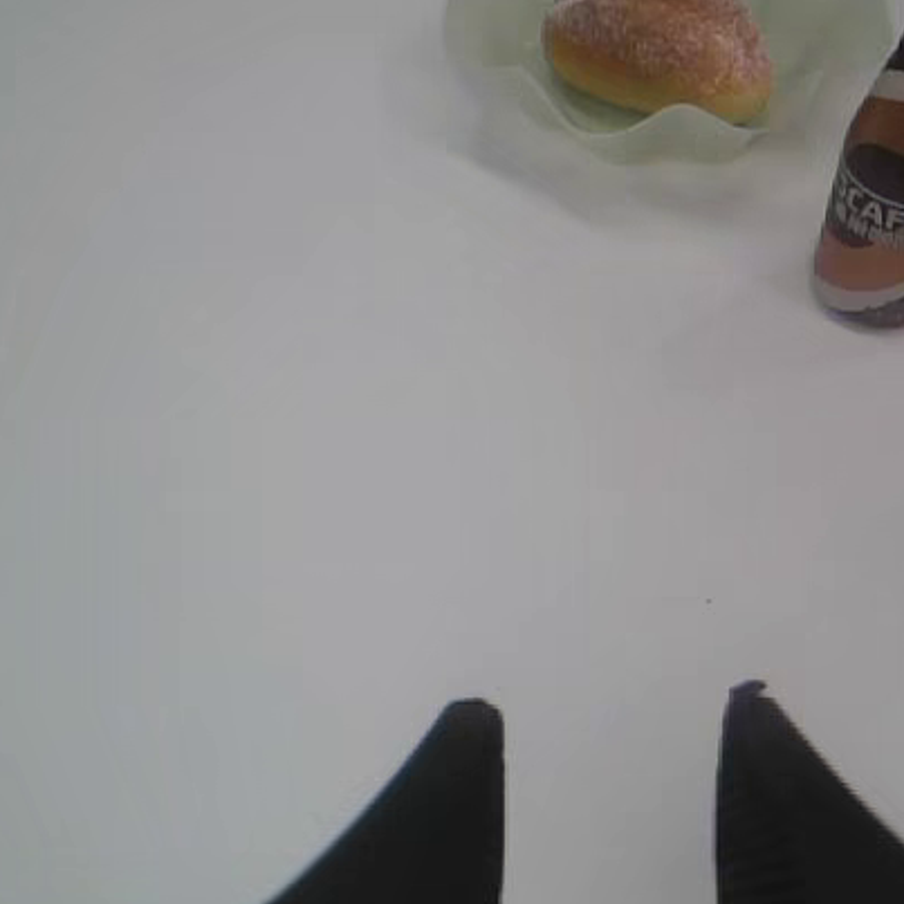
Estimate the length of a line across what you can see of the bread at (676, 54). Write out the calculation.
True size ≈ 10.1 cm
Opposite edges: (546, 54), (766, 54)
Size in the image = 766 − 546 = 220 px
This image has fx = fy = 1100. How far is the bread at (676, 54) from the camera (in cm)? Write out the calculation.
Distance from the camera = focal length × true size / size in the image = 1100 × 10.1 / 220 = 50.5 cm
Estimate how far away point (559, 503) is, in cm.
40.8
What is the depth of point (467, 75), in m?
0.517
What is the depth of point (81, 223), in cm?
48.3
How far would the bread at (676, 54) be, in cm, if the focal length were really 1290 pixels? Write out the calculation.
Distance from the camera = focal length × true size / size in the image = 1290 × 10.1 / 220 = 59.2 cm
